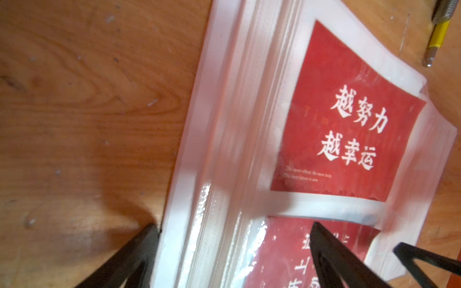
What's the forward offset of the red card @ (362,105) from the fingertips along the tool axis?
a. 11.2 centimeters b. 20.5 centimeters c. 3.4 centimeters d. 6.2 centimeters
d
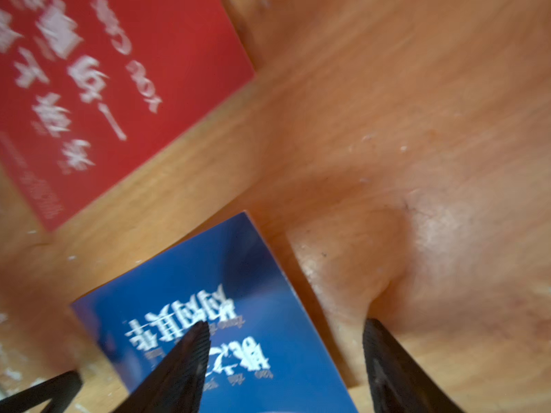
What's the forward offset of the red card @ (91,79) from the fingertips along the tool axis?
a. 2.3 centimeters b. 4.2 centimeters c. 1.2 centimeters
b
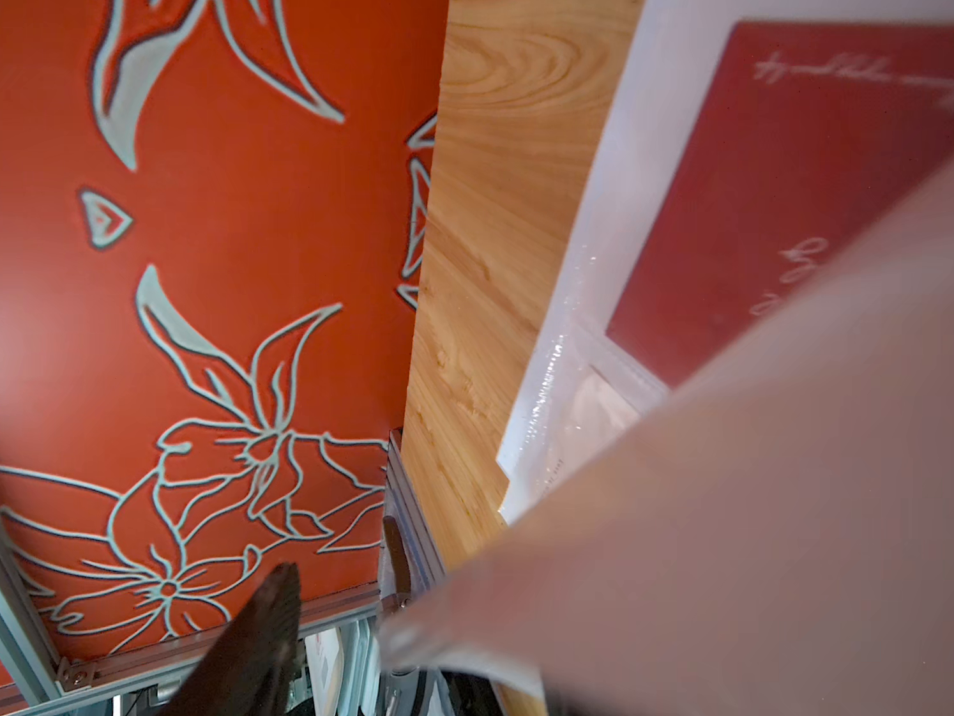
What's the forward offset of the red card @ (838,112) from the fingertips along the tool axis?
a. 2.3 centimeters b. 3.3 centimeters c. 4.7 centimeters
c
